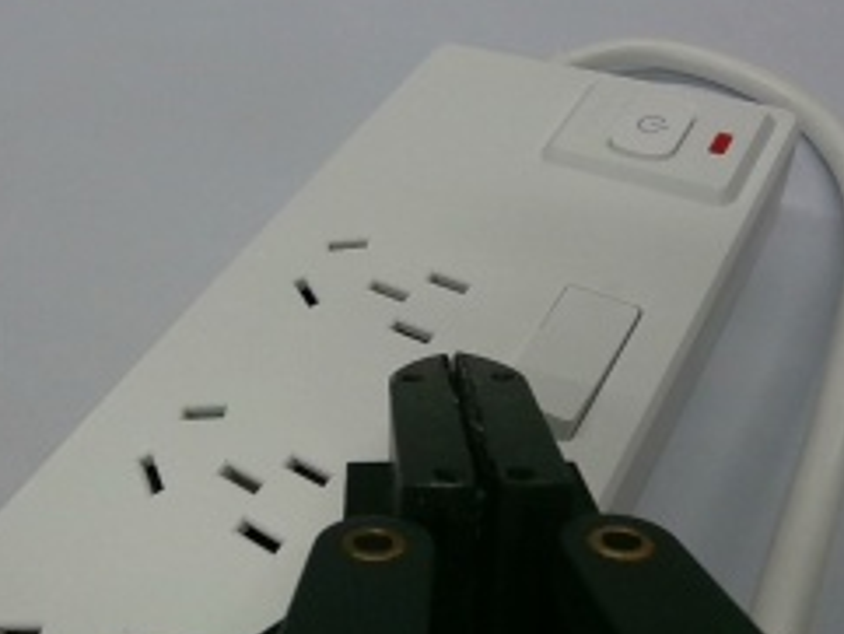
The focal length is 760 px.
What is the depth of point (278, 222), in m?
0.157
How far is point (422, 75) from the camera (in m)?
0.179
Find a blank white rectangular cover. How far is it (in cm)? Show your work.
Pixel: (583, 355)
Edge pixels: (537, 337), (604, 375)
Span in the image = √((604 - 537)² + (375 - 337)²) = 77 px
Actual span ≈ 1.3 cm
Distance from the camera = focal length · actual span / span in the image = 760 · 1.3 / 77 = 12.8 cm
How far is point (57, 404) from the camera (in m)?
0.169
